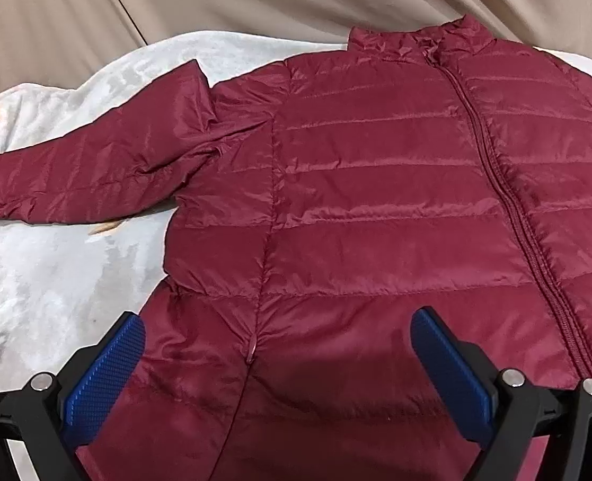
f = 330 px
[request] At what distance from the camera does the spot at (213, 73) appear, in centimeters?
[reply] 38.0
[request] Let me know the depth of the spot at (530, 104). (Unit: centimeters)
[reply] 22.8
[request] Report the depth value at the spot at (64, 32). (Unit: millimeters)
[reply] 373
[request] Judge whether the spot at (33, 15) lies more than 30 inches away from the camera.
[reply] No.
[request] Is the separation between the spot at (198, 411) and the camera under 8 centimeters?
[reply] No.
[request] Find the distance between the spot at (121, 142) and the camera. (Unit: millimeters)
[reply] 296
